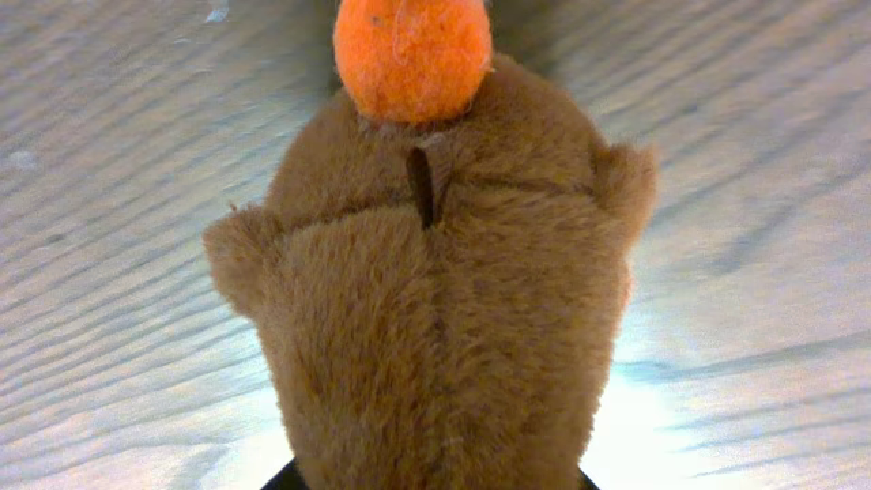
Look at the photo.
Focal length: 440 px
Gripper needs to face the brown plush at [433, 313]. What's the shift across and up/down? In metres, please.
Right by 0.001 m / up by 0.039 m
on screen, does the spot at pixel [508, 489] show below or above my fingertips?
Below
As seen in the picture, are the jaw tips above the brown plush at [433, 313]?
No
